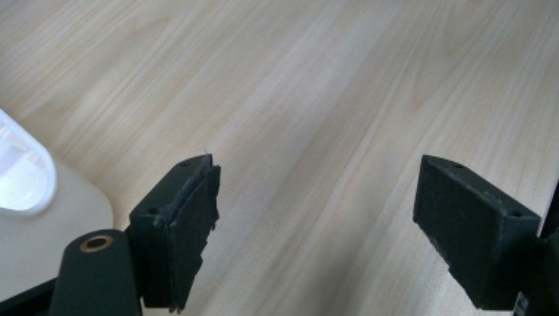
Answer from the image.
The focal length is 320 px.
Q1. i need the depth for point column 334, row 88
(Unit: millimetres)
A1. That's 175 mm.

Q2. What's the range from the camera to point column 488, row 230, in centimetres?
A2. It's about 7.0 cm away.

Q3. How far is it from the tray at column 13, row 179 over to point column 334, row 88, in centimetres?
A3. That's roughly 18.2 cm.

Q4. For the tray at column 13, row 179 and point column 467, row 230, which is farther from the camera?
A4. The tray at column 13, row 179 lies farther out.

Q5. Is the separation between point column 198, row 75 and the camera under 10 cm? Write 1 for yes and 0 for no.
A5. 0

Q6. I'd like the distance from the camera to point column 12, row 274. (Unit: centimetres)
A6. Estimated at 10.9 cm.

